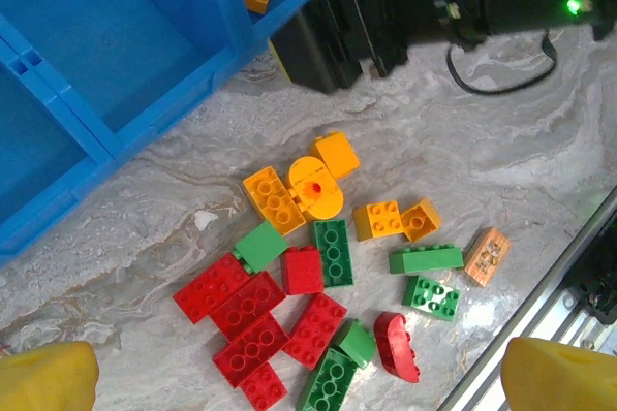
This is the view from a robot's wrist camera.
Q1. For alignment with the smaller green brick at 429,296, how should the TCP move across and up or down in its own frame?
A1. 13.1 cm right / 17.7 cm down

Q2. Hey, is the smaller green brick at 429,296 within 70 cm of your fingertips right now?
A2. yep

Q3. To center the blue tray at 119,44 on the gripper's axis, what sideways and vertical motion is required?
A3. 17.6 cm left / 4.8 cm up

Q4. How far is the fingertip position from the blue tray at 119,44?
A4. roughly 40.2 cm

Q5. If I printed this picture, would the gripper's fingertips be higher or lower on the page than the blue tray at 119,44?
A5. lower

